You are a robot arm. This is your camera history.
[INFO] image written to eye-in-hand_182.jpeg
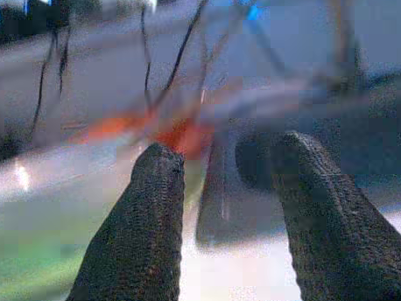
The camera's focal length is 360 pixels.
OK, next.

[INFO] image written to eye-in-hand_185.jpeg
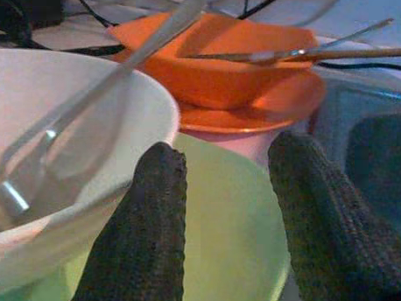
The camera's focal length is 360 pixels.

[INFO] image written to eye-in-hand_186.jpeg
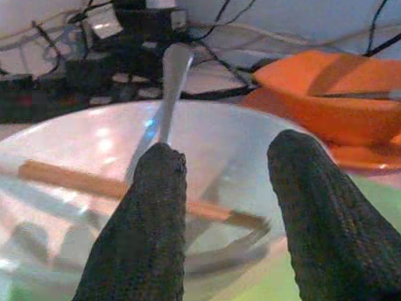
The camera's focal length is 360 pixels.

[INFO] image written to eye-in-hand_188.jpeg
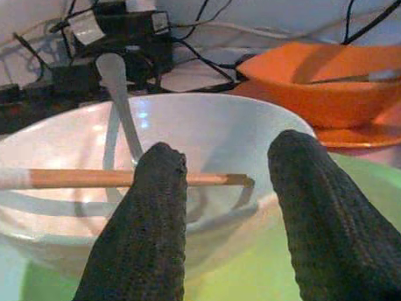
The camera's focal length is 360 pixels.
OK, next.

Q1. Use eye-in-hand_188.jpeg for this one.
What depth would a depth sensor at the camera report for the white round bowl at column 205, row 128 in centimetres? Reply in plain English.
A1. About 23.2 cm from the camera.

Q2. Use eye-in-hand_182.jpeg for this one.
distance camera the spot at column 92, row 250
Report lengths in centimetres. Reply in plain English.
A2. 6.6 cm from the camera.

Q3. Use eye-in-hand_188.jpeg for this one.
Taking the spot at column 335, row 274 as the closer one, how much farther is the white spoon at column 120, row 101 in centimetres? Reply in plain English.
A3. That's about 16.9 cm.

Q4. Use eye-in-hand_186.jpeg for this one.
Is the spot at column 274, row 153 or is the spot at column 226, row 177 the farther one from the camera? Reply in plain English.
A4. Looks like the spot at column 226, row 177.

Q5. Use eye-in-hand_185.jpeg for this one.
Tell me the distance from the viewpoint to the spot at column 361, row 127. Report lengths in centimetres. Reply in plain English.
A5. About 34.0 cm from the camera.

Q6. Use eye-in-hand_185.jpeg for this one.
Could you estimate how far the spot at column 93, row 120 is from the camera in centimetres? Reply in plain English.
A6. 18.6 cm.

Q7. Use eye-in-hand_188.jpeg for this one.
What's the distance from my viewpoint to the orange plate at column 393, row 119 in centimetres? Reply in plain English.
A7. 33.2 cm or so.

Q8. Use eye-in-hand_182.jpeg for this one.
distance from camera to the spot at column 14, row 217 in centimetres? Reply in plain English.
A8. It's 24.2 cm away.

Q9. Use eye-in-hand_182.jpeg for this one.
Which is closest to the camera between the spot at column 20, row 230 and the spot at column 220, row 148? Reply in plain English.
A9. The spot at column 20, row 230 is in front.

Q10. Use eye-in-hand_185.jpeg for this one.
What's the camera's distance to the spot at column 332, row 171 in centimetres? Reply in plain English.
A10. Roughly 7.7 cm from the viewpoint.

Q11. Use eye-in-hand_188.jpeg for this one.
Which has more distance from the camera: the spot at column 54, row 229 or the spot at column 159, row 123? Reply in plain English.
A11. It's the spot at column 159, row 123.

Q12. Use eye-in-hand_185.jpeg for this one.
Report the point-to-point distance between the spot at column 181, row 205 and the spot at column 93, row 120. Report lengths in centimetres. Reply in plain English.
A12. approx 12.1 cm

